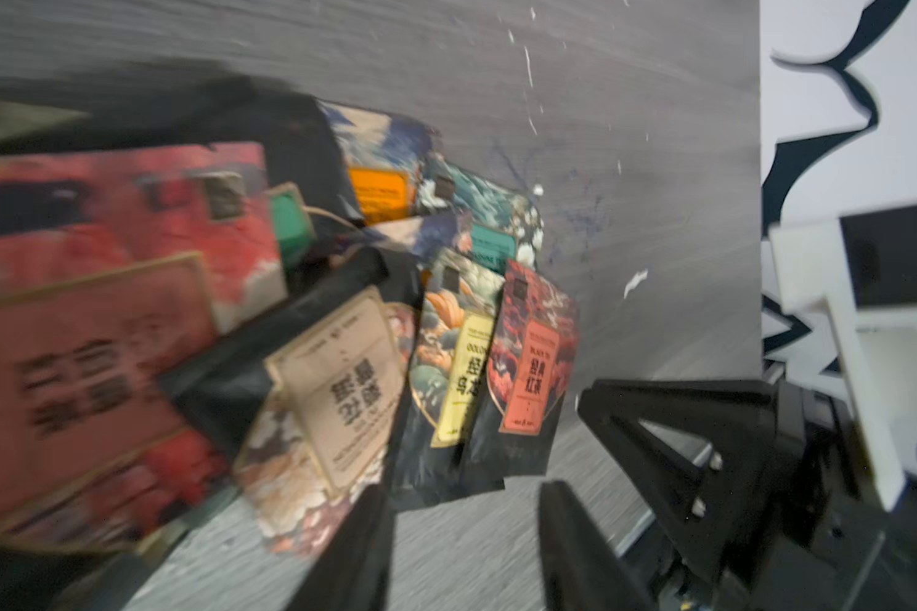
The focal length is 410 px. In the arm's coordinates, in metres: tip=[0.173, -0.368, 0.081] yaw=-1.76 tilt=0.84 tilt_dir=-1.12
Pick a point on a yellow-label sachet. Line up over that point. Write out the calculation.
Yellow-label sachet: pixel (461, 373)
Where the gripper would land: (364, 452)
Error right in the picture ≈ 0.044 m
Error up in the picture ≈ 0.016 m
Picture right, in the arm's axes = (cos(yaw), sin(yaw)) = (cos(-1.76), sin(-1.76)) = (-0.188, -0.982)
Picture up, in the arm's axes = (-sin(yaw), cos(yaw)) = (0.982, -0.188)
Move = error right × picture right + error up × picture up = 0.044 × (-0.188, -0.982) + 0.016 × (0.982, -0.188) = (0.007, -0.046) m
Target = tip + move = (0.173, -0.368) + (0.007, -0.046) = (0.180, -0.414) m
Length of the move = √(0.007² + (-0.046)²) = 0.047 m
Lined up before the move (within 0.02 m)? 0.047 ≥ 0.02, so no
